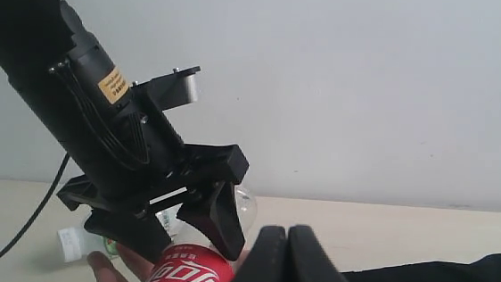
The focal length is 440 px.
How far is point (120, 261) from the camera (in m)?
0.560
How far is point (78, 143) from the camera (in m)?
0.274
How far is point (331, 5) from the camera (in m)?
0.618
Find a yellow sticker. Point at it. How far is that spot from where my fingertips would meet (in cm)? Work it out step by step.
Where the fingertips would meet: at (289, 258), depth ≈ 12.0 cm
Yellow sticker: at (110, 82), depth ≈ 27.4 cm
Ahead = object depth - fingertip depth = 27.4 - 12.0 = 15.4 cm
Right of the fingertips ≈ -10.9 cm
Down from the fingertips ≈ -6.6 cm
Total distance = √(ahead² + right² + down²) = √(15.4² + (-10.9)² + (-6.6)²) = 20.0 cm
